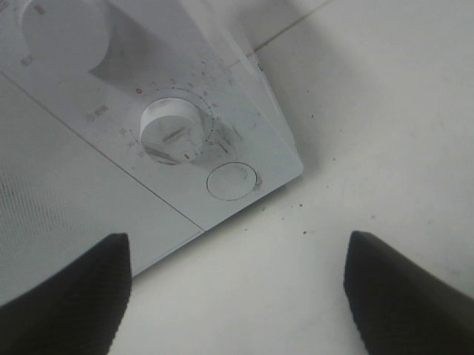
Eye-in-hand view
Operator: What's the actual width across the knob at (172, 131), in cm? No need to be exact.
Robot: 3 centimetres or so.
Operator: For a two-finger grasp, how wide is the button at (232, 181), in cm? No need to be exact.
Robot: Somewhere near 4 centimetres.
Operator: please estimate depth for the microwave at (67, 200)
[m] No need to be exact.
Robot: I'd say 0.25 metres.
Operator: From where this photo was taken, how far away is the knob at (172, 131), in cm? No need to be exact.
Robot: I'd estimate 21 centimetres.
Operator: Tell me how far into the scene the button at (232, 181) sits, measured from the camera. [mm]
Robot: Approximately 259 millimetres.
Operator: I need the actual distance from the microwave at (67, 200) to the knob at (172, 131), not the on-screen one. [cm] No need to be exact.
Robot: It comes to 10 centimetres.
